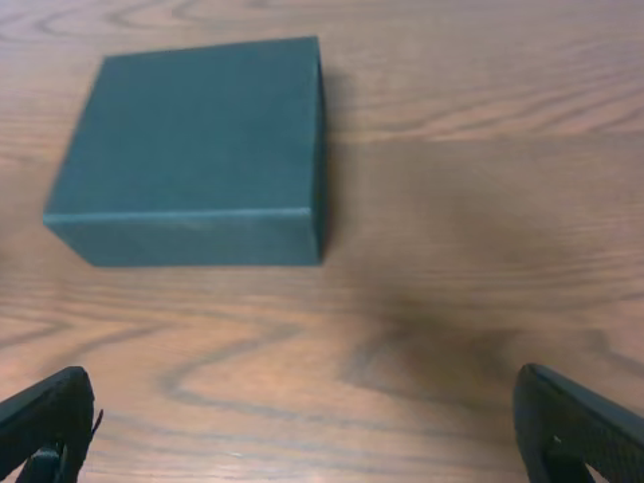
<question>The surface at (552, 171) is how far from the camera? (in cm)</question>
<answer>The surface at (552, 171) sits about 38.2 centimetres away.</answer>
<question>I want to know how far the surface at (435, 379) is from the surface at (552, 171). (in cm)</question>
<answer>The distance is about 20.8 centimetres.</answer>
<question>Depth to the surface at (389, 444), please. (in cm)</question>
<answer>The depth is 29.2 centimetres.</answer>
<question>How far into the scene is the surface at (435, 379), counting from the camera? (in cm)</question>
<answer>Around 31.0 centimetres.</answer>
